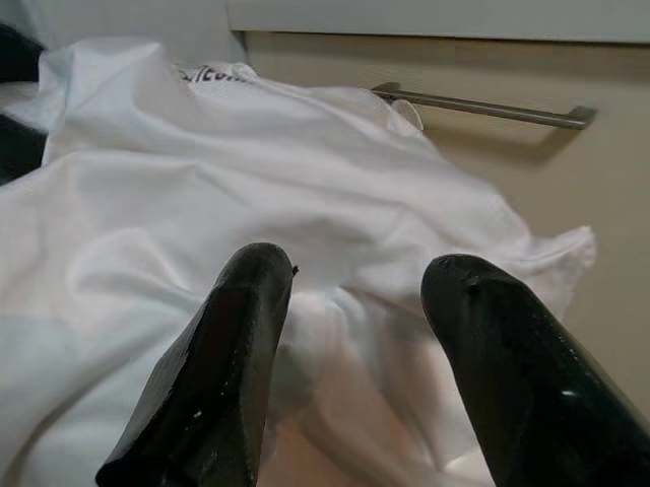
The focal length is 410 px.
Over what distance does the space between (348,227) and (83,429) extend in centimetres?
10.6

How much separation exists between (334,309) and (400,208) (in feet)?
0.148

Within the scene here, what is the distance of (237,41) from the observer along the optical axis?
528mm

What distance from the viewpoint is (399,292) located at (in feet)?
0.437

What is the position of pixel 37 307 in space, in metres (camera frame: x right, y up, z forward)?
(-0.094, -0.023, 0.134)

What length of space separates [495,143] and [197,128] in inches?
10.78

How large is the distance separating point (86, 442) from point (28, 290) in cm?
5.3

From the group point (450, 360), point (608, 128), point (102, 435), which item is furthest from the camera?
point (608, 128)

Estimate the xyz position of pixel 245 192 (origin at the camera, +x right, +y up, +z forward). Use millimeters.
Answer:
(-27, 16, 140)

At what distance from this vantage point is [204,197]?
143mm

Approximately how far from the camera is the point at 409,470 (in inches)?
5.77

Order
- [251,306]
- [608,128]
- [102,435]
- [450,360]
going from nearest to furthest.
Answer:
[251,306] → [450,360] → [102,435] → [608,128]

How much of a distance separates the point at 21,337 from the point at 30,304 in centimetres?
1.0

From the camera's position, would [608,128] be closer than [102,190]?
No

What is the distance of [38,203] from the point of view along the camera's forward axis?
0.472 feet

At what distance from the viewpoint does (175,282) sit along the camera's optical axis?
14.4 centimetres

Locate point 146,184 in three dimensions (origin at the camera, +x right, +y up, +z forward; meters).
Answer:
(-0.063, 0.019, 0.145)

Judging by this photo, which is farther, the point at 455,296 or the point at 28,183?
the point at 28,183

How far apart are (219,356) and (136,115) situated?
0.126m

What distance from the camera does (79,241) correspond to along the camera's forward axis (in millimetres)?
143

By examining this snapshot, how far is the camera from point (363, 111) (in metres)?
0.288

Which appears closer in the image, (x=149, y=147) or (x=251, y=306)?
(x=251, y=306)

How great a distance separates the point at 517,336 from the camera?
0.066 meters
